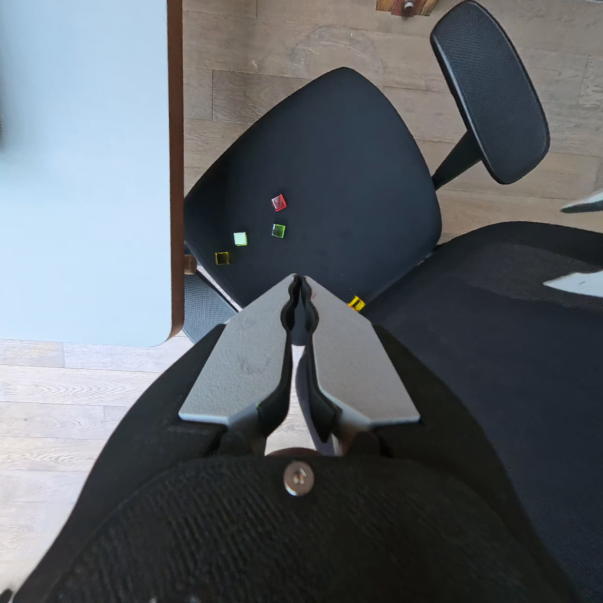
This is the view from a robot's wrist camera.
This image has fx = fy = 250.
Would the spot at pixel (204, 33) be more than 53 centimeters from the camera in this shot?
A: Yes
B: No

A

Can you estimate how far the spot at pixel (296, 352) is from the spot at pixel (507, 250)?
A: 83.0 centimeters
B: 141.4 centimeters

A

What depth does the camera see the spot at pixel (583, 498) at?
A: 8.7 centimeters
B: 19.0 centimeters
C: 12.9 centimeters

B

